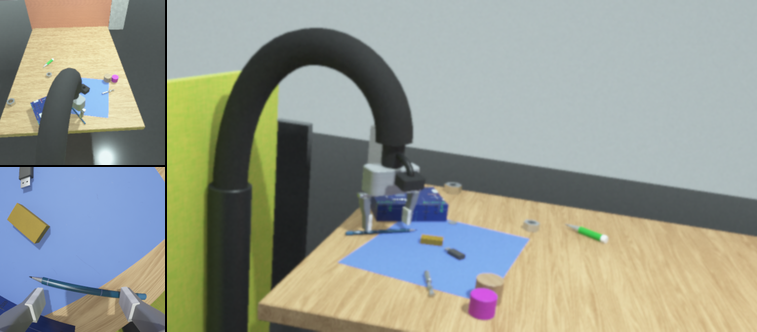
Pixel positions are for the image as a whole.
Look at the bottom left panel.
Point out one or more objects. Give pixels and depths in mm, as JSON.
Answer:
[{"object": "plug", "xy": [26, 176], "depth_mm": 93}, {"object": "pen", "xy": [82, 288], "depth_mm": 113}, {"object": "block", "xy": [28, 223], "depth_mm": 98}]

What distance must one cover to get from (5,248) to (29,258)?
1.42 inches

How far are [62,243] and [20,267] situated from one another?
0.197 feet

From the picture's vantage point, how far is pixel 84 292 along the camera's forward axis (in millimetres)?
113

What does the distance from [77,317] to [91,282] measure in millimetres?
56

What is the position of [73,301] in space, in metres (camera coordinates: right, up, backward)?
(-0.011, -0.063, -0.124)

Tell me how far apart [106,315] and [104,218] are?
0.12 meters

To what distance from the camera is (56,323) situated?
124mm

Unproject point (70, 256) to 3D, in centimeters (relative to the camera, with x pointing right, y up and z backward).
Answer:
(-1.3, -0.7, -11.5)

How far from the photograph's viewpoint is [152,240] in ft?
0.37

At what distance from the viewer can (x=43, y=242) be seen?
0.11 metres

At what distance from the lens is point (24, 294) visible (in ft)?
0.40

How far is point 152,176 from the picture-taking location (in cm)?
10.0

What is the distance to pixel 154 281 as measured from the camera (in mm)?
121

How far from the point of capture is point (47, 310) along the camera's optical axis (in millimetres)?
126
